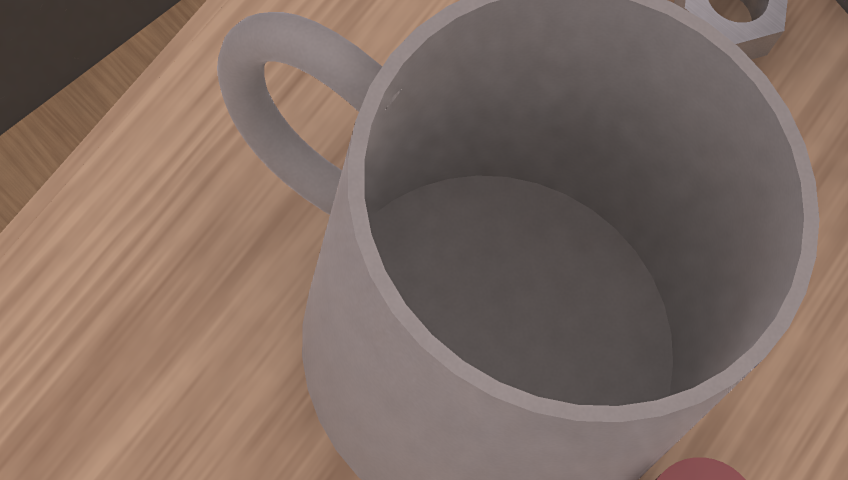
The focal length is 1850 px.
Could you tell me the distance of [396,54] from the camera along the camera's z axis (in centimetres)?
35.0

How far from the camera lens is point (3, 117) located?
1649mm

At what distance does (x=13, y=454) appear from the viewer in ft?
1.333

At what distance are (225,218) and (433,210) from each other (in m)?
0.049

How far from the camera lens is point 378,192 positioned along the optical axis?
0.422 m

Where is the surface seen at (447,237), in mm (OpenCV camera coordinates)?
(6, -1, 436)

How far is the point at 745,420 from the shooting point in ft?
1.427

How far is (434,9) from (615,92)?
82 mm

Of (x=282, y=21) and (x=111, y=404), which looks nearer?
(x=282, y=21)

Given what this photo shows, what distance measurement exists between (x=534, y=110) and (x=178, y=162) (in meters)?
0.087

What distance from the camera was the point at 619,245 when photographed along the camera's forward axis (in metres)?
0.442

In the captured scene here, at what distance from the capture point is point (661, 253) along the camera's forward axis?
0.430m

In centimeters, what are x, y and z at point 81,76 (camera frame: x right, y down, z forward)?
(-31.6, -15.1, 170.9)

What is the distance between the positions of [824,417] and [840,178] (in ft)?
0.206

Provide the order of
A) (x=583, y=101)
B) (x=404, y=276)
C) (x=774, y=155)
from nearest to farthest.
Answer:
(x=774, y=155)
(x=583, y=101)
(x=404, y=276)

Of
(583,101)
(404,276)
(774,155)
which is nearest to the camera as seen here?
(774,155)

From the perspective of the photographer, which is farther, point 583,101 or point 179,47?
point 179,47

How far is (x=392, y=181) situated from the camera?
423mm

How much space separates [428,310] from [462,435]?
0.079 meters

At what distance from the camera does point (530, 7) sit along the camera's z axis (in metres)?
0.365

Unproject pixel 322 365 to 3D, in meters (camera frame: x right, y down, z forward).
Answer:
(-0.022, 0.027, 0.397)

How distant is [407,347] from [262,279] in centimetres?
10.1
